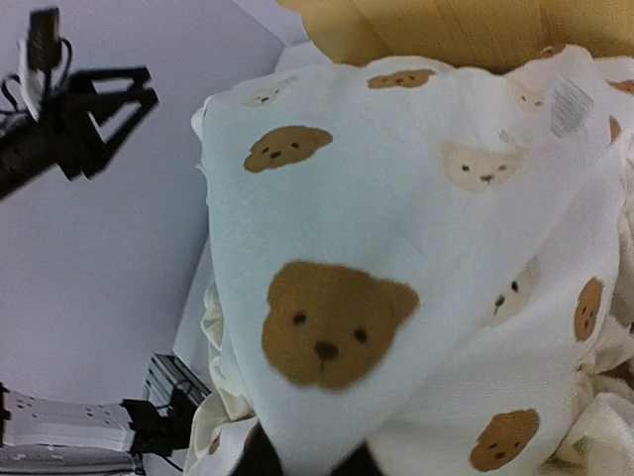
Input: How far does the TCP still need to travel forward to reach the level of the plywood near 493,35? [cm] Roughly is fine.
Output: 25cm from the fingertips.
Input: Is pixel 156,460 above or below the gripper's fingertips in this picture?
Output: Pixel 156,460 appears below the gripper's fingertips in the picture.
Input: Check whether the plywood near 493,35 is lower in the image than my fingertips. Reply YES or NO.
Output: NO.
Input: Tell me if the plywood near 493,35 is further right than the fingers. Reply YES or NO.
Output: YES.
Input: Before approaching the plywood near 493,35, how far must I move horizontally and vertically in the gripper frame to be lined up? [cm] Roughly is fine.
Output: Move 18cm right and 15cm up.
